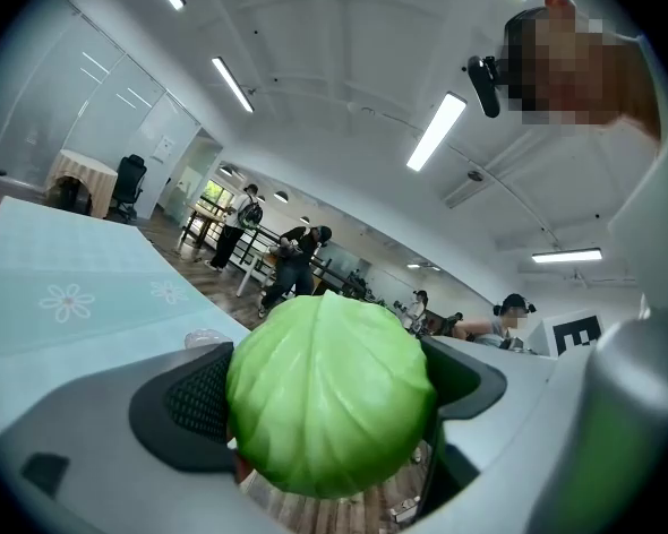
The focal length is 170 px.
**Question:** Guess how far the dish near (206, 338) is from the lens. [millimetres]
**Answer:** 411 millimetres

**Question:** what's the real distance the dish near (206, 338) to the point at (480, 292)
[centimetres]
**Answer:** 436.2 centimetres

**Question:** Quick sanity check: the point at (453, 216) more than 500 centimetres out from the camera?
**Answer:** No

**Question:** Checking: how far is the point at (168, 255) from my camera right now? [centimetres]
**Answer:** 186.5 centimetres

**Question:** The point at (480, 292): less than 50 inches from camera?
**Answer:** No

